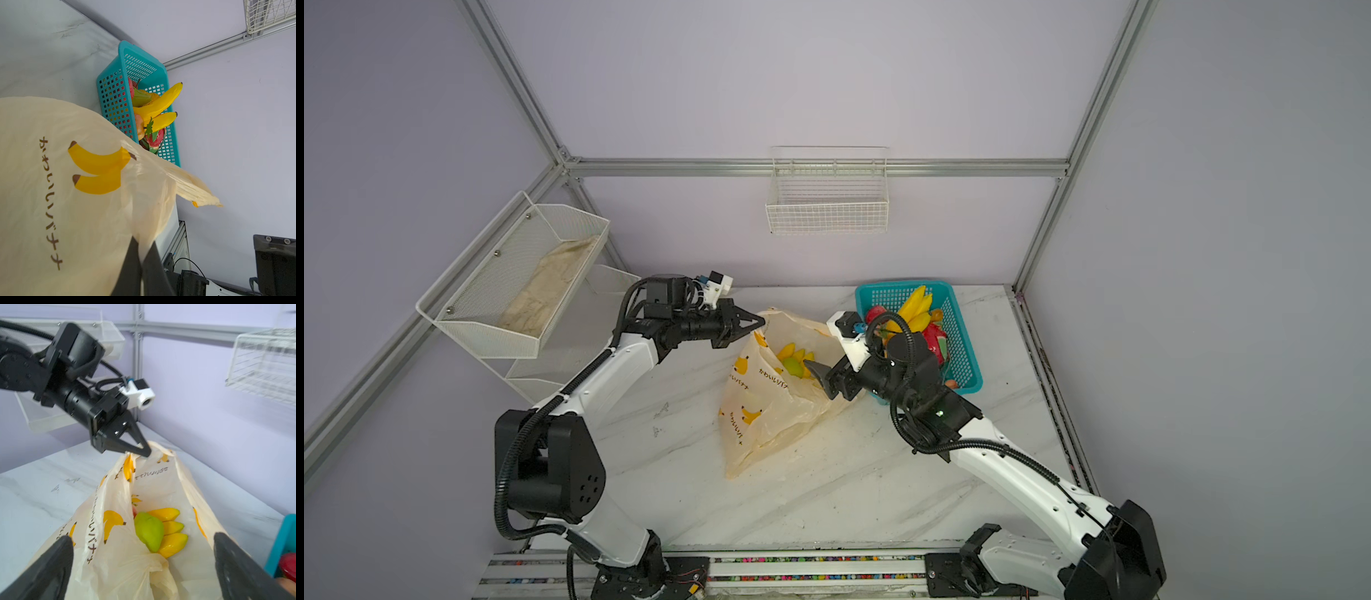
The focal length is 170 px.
is the camera less than 0.22 m away from the spot at column 283, row 442
Return JSON. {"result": false}
Measure the spot at column 109, row 539 to the green pear near column 149, row 531, straight line. I need it in m. No need to be exact. Return JSON. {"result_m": 0.13}
Estimate the distance from the camera to the green pear near column 149, row 531. I need it in m. No need to be exact. Return JSON. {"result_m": 0.33}
Report the point-to-point distance between the spot at column 246, row 544 and the spot at column 283, row 442. I need it in m. No need to be exact. Return JSON. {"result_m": 0.26}
Looking at this photo, what's the depth of the spot at column 86, row 410? I need it in m. No need to be exact. Return JSON. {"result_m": 0.25}
Estimate the camera's range to the spot at column 179, row 534. I need it in m. No need to be exact. Return JSON. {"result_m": 0.36}
Depth of the spot at column 109, row 539 from the viewer? I need it in m. No need to be exact. Return JSON. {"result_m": 0.21}
Please compare the spot at column 50, row 447 and the spot at column 272, row 367 and say which is nearer to the camera. Return JSON. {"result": "spot at column 272, row 367"}
